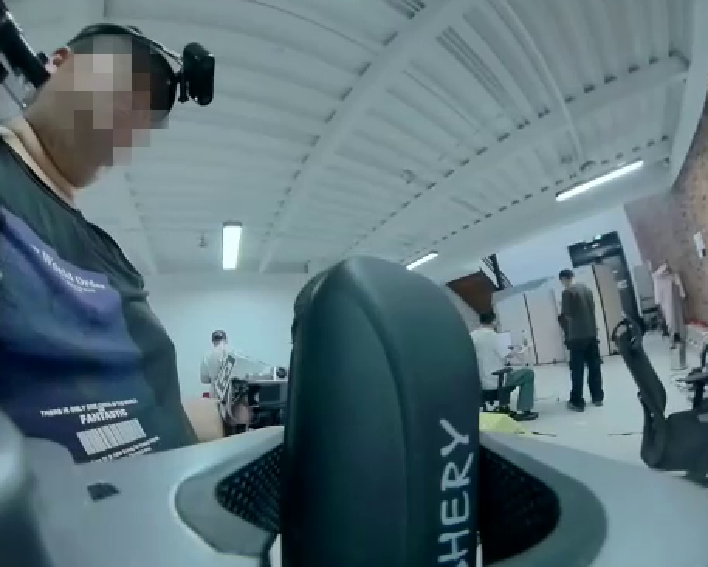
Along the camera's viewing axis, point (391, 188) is 9.2 ft out.
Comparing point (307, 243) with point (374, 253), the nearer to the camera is point (307, 243).
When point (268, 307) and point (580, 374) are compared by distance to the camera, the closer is point (580, 374).
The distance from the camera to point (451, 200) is 10.3 ft.
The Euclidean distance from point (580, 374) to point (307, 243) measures 13.7 ft.
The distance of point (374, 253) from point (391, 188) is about 6.7 ft.
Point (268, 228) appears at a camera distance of 10.8 ft.
